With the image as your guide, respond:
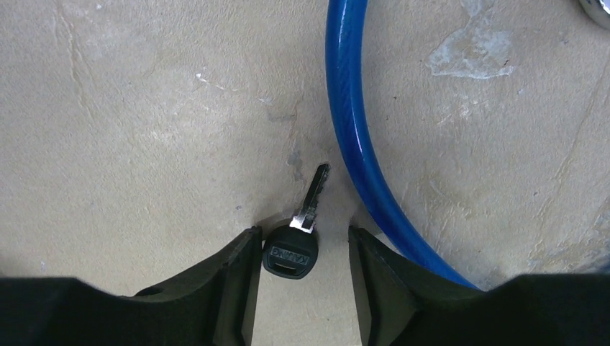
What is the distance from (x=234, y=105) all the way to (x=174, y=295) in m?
0.081

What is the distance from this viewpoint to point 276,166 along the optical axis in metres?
0.139

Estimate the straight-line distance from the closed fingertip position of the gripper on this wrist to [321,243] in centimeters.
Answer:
1.3

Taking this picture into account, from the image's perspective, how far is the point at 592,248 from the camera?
0.504 feet

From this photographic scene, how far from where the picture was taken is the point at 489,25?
113 mm

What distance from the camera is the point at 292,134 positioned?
132mm

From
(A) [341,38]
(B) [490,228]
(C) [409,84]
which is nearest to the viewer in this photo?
(A) [341,38]

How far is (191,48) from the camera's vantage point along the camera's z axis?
0.390 ft

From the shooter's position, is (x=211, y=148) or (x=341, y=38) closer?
(x=341, y=38)

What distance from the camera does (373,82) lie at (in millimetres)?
123

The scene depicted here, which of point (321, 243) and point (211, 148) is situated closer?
point (211, 148)

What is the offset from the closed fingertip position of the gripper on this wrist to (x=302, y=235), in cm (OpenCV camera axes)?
(-0.2, 0.1, 0.1)

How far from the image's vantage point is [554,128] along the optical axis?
0.129 meters

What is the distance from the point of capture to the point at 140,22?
11.5 cm

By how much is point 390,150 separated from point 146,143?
0.347 feet

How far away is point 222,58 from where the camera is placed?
120 millimetres

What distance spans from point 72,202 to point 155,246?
0.044 meters

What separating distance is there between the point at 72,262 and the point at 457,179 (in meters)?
0.200

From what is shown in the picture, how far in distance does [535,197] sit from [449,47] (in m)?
0.082

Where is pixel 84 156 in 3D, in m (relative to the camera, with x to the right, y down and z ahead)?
(-0.102, -0.009, 0.139)

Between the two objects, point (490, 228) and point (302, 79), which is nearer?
point (302, 79)

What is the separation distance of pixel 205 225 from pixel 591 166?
178mm

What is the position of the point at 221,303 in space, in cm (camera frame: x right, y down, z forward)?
(-2.2, 3.1, 7.7)

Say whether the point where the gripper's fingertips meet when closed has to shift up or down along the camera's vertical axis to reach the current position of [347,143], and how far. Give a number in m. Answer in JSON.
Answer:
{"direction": "up", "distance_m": 0.039}

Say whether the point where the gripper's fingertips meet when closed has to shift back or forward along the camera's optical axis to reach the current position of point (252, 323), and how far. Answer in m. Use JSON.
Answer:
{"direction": "back", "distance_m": 0.029}

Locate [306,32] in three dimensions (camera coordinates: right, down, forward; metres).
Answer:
(-0.002, -0.054, 0.116)

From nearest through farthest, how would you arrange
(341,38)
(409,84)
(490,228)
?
1. (341,38)
2. (409,84)
3. (490,228)
